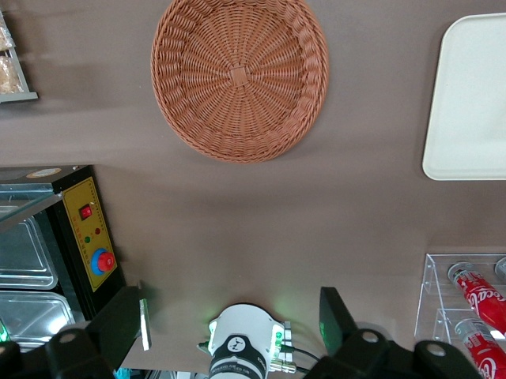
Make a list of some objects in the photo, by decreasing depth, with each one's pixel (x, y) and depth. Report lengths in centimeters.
1. clear plastic container: [30, 319], 71.4 cm
2. clear plastic container: [26, 262], 65.3 cm
3. clear plastic bin: [442, 305], 62.4 cm
4. gray rack: [25, 94], 59.0 cm
5. round wicker basket: [237, 80], 54.4 cm
6. white rectangular tray: [466, 140], 53.8 cm
7. red soda bottle: [489, 305], 51.6 cm
8. red soda bottle: [489, 358], 50.1 cm

